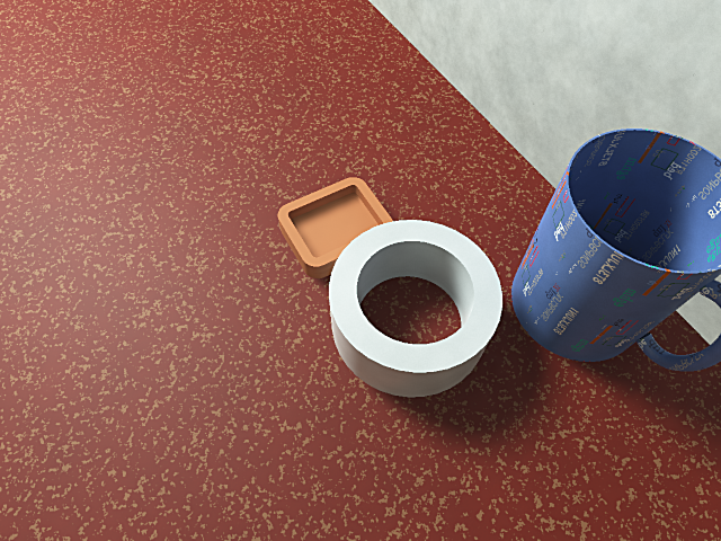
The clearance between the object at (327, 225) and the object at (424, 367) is 0.007 meters.
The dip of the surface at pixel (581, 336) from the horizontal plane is 89°.
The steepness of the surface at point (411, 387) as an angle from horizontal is 90°.
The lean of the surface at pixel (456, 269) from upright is 0°.
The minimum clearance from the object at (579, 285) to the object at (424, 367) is 0.022 meters.
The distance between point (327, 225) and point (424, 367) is 0.152 meters.
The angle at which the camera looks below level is 59°.
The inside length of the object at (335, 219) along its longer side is 0.061 meters.
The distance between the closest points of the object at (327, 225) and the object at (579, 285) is 0.097 meters.
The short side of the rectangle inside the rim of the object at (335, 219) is 0.048 meters.
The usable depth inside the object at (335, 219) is 0.010 meters.
